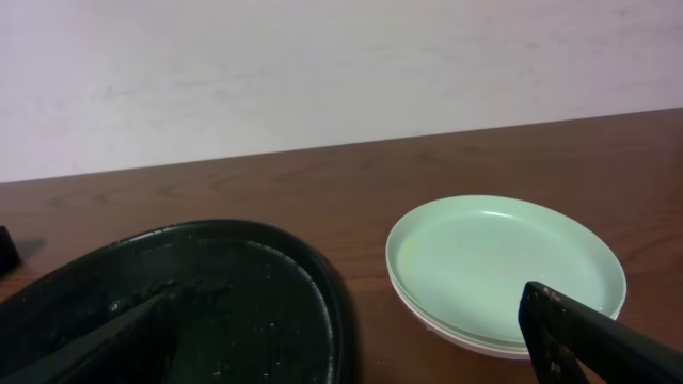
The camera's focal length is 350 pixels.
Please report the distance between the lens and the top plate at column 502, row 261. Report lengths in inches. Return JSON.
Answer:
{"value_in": 12.7}
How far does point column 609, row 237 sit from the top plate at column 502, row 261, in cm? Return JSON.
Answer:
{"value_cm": 11.4}
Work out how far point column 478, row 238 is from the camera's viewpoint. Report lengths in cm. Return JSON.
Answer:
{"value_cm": 35.0}
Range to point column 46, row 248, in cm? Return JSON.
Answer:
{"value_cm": 45.9}
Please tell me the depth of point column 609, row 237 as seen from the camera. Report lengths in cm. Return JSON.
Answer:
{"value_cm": 33.5}
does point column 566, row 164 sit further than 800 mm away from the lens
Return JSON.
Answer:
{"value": false}
